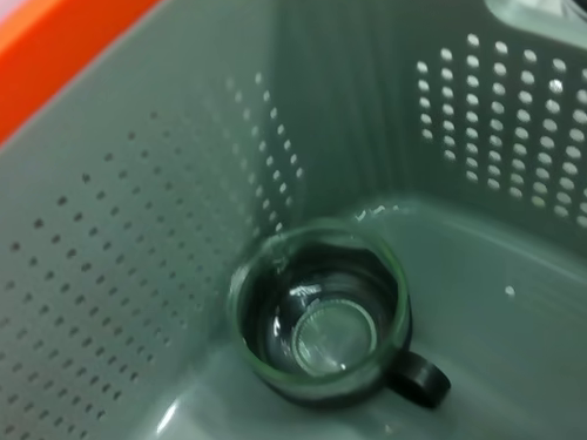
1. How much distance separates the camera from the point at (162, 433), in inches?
I'd estimate 12.6 inches.
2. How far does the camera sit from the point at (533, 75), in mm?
Somewhere near 241 millimetres.
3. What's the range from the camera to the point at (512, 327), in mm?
That's 308 millimetres.
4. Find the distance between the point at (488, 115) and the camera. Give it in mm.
Somewhere near 268 millimetres.
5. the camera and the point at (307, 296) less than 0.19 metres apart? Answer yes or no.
no
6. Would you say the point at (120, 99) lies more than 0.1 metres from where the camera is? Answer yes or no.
yes
